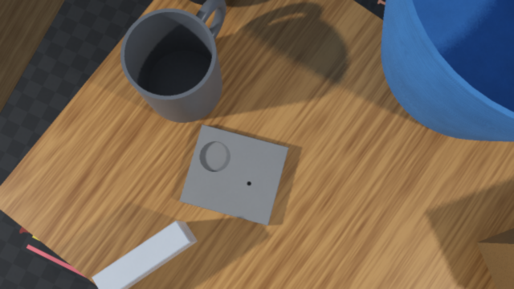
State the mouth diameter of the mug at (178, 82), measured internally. 2.7in.
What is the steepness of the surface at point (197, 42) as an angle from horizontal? 89 deg.
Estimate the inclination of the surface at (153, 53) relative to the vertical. 1 deg.
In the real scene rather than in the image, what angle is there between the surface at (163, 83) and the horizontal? 0 deg.
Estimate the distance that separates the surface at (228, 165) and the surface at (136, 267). 4.7in.
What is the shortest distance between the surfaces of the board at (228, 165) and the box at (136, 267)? 0.6in.
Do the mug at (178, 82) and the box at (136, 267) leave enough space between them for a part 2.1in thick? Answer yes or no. Yes.
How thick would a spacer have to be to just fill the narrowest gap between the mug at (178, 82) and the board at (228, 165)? 0.3in.
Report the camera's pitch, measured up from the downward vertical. 10 deg.
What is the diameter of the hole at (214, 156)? 1.1in.
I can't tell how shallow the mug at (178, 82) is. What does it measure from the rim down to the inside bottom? 3.4in.
